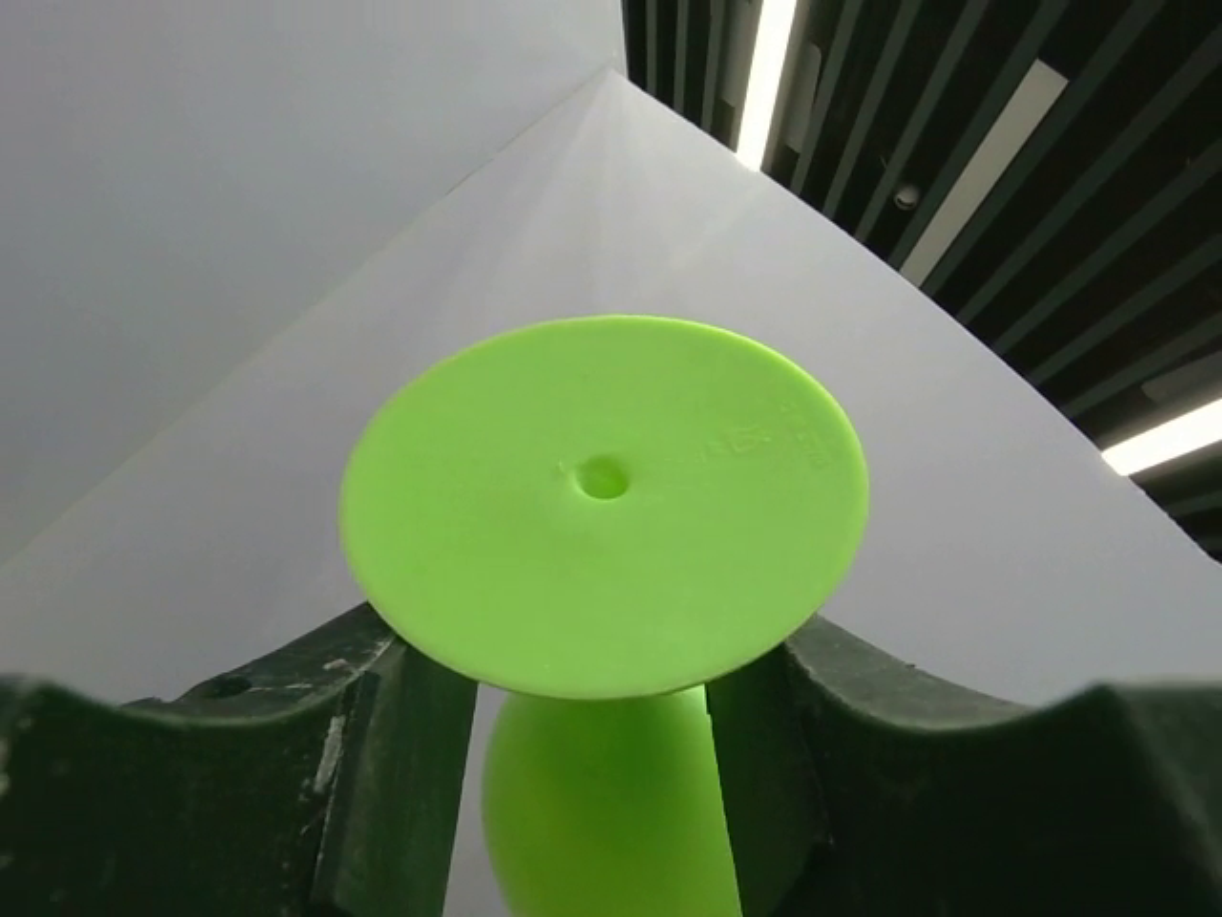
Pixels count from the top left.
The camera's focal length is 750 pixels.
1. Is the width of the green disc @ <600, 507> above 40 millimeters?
Yes
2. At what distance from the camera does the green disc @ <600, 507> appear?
Around 10.3 centimeters
